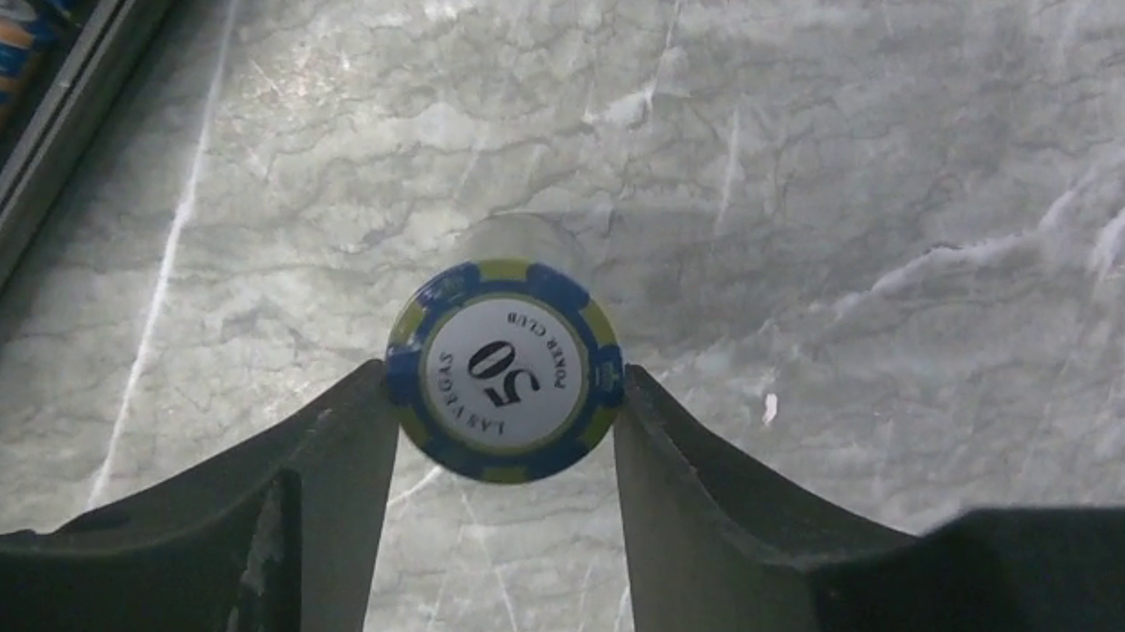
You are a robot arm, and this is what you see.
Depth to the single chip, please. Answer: about 13.0 cm
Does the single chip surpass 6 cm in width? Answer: no
